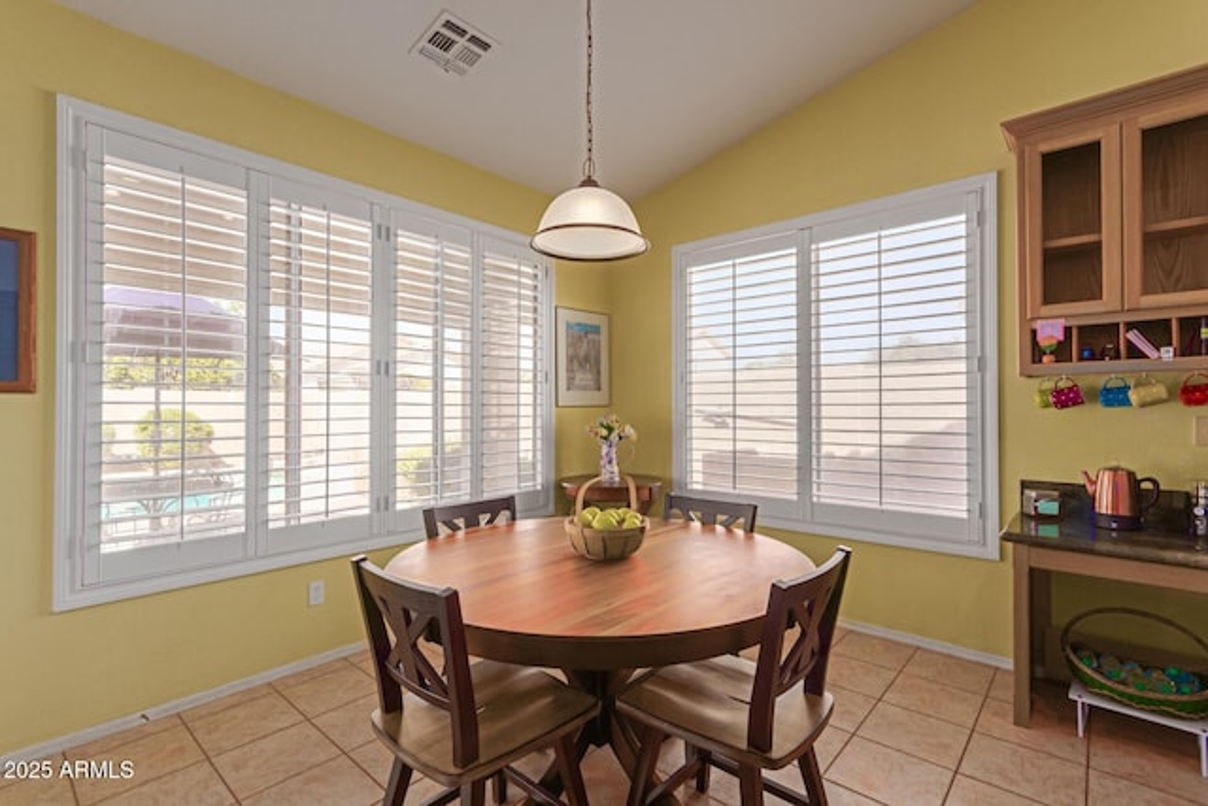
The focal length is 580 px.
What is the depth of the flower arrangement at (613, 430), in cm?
372.9
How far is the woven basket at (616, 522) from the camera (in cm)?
189.4
